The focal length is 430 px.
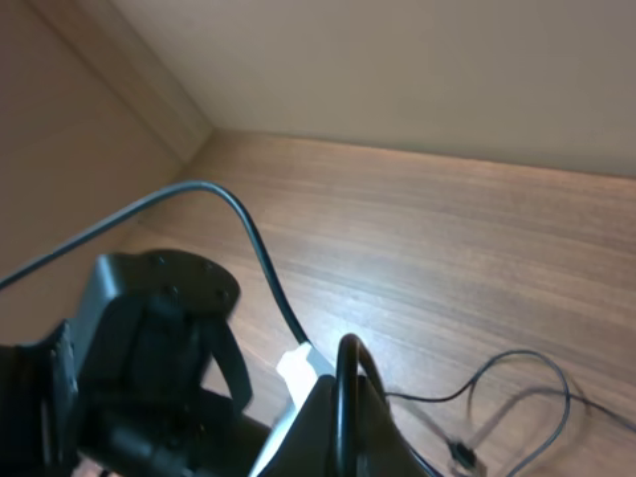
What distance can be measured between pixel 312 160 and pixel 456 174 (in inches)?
10.70

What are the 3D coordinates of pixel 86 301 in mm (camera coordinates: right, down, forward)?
(-112, 31, 216)

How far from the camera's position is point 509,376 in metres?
0.41

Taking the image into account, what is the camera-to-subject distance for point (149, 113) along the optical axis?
885 mm

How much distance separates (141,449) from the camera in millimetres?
218

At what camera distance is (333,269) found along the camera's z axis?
1.968 feet

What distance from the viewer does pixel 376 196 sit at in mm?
640

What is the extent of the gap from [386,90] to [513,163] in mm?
200

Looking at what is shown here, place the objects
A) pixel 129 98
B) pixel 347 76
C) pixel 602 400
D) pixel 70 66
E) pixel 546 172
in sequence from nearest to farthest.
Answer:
pixel 602 400, pixel 546 172, pixel 347 76, pixel 70 66, pixel 129 98

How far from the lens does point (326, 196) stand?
27.30 inches

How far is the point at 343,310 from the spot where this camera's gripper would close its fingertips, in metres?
0.46

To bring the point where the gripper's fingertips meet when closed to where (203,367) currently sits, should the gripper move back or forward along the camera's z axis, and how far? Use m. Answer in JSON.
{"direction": "forward", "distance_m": 0.130}

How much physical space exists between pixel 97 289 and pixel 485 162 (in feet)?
1.70

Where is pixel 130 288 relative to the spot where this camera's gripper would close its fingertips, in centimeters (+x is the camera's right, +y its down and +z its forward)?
(-8.8, -1.3, 10.0)

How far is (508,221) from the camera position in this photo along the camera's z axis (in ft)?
1.68

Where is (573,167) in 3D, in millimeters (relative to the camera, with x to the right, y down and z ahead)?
(320, -89, 515)

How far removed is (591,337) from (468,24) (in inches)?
13.33

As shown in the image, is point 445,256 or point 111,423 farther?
point 445,256

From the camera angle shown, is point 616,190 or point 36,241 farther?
point 36,241

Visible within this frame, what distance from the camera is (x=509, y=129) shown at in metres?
0.53

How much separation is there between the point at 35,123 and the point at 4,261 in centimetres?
24.2

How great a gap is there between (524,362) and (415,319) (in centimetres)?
12.6

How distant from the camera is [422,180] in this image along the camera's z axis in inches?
24.20

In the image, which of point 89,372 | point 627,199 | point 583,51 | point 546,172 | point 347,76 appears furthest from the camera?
point 347,76

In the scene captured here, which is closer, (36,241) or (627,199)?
(627,199)

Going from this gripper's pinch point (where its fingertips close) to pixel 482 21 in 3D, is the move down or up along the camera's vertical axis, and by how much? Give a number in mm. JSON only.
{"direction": "up", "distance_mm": 255}

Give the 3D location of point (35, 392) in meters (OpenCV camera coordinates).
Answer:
(-0.137, 0.075, 0.217)
